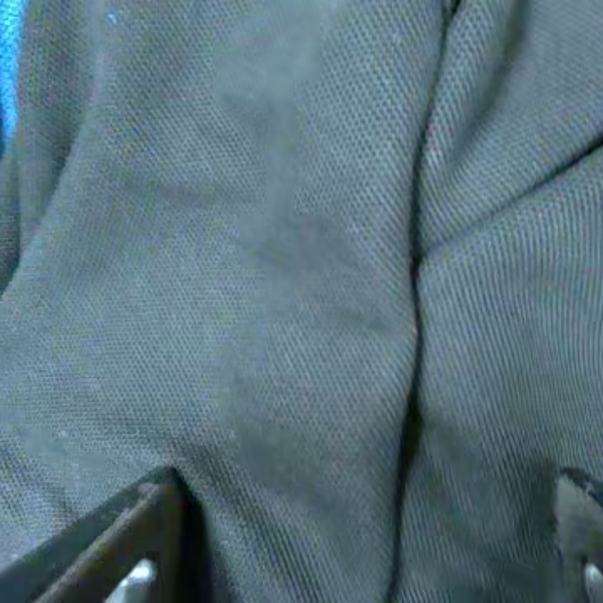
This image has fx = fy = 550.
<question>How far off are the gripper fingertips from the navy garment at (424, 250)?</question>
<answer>~44 millimetres</answer>
